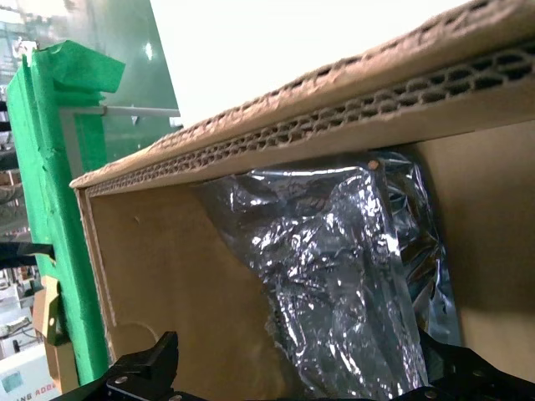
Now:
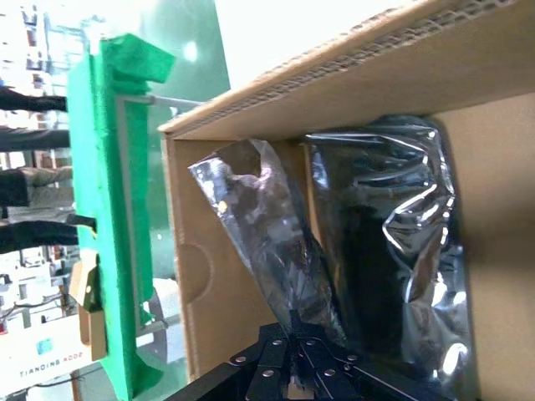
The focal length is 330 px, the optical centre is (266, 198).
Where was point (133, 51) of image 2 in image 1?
[75, 60]
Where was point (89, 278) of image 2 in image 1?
[51, 309]
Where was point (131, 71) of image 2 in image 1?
[75, 82]
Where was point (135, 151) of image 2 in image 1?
[92, 166]
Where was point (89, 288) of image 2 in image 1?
[52, 320]
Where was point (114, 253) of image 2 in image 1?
[74, 283]
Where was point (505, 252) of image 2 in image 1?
[508, 312]
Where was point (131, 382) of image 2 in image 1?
out of view
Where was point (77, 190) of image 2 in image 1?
[30, 214]
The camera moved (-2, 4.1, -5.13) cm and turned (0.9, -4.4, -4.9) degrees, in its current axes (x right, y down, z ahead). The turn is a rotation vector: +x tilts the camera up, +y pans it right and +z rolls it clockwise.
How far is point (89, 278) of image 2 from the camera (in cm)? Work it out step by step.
In image 1: (51, 309)
Lens distortion: small
Corrected for the turn = (51, 309) rotated by (-0.9, 4.4, 4.9) degrees = (76, 293)
Shift in y = 293 - 278 = 15 px
Pixels from centre = 293 - 198 = 95 px
Depth = (focal length * move down - pixels from centre * move ahead) / shift = (330 * 4.1 - 95 * (-5.13)) / 15 = (1353 - (-487.35)) / 15 = 1840.35 / 15 = 122.7 cm
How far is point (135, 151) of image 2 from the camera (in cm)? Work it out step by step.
In image 1: (92, 166)
Lens distortion: small
Corrected for the turn = (92, 166) rotated by (-0.9, 4.4, 4.9) degrees = (126, 159)
Shift in x = 126 - 135 = -9 px, too small to triangulate
Depth by eye ≈ 141.2 cm
